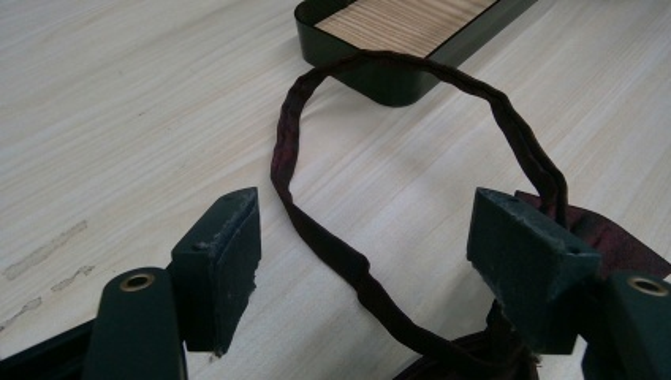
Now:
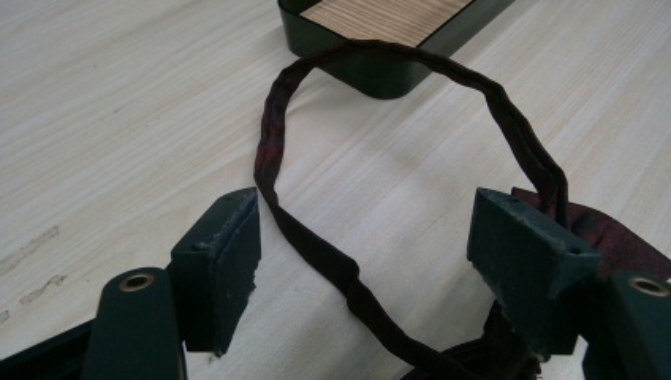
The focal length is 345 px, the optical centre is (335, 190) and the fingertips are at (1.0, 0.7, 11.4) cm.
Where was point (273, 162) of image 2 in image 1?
[288, 164]
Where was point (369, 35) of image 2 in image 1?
[381, 46]
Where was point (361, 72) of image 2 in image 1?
[372, 80]
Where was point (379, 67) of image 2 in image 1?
[389, 76]
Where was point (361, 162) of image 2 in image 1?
[372, 165]
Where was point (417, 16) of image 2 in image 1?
[426, 28]
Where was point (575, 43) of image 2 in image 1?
[579, 55]
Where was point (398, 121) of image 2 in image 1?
[407, 127]
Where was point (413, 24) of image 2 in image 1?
[422, 36]
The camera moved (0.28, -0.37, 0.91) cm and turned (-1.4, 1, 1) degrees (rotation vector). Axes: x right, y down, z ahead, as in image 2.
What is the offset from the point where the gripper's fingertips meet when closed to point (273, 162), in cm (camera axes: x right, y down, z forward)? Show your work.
In image 1: (288, 164)
Lens distortion: small
Corrected for the turn = (288, 164) rotated by (1.4, -1, -1) degrees = (281, 156)
Disparity in x = 281 - 273 = 8 px, too small to triangulate
Estimated depth ≈ 17.5 cm
Right of the camera = (x - centre x) × depth / focal length = (273 - 335) × 17.5 / 345 = -3.1 cm
Down from the camera = (y - centre y) × depth / focal length = (162 - 190) × 17.5 / 345 = -1.4 cm
Offset = (right, down, depth) - fingertips = (-3.1, -1.4, 17.5) - (1.0, 0.7, 11.4) = (-4.1, -2.1, 6.1) cm
Would the fingertips close on that exact spot? no
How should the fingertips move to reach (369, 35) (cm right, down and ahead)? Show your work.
In image 1: (381, 46)
Lens distortion: small
Corrected for the turn = (381, 46) rotated by (1.4, -1, -1) degrees = (373, 36)
Disparity in x = 373 - 369 = 4 px, too small to triangulate
Estimated depth ≈ 21.8 cm
Right of the camera = (x - centre x) × depth / focal length = (369 - 335) × 21.8 / 345 = 2.1 cm
Down from the camera = (y - centre y) × depth / focal length = (35 - 190) × 21.8 / 345 = -9.8 cm
Offset = (right, down, depth) - fingertips = (2.1, -9.8, 21.8) - (1.0, 0.7, 11.4) = (1.1, -10.5, 10.4) cm
Would the fingertips close on that exact spot? no
